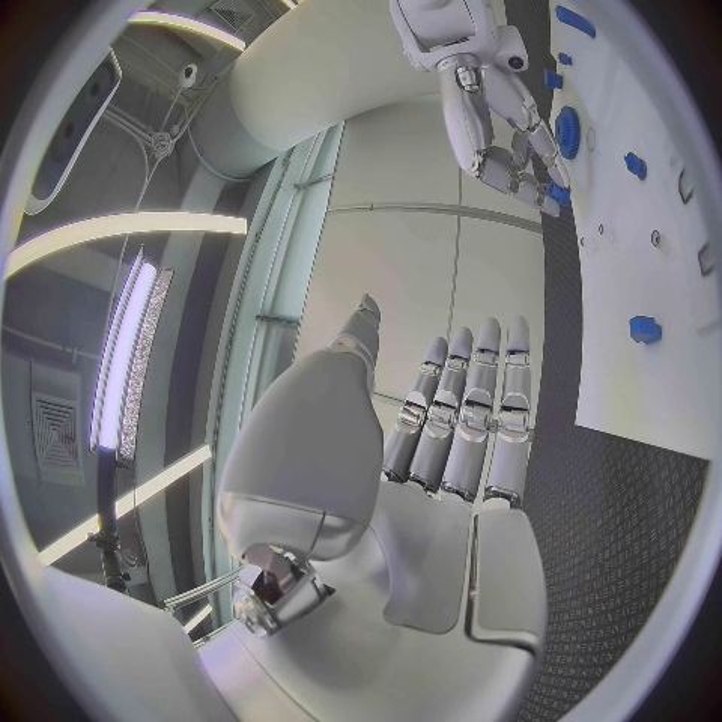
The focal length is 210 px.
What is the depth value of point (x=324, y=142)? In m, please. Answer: 1.91
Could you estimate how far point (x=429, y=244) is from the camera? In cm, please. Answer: 98
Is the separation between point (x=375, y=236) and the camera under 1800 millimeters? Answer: Yep.
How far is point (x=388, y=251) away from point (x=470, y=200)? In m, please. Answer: 0.52
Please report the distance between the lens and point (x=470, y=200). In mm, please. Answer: 885
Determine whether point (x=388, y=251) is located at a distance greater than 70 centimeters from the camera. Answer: Yep.
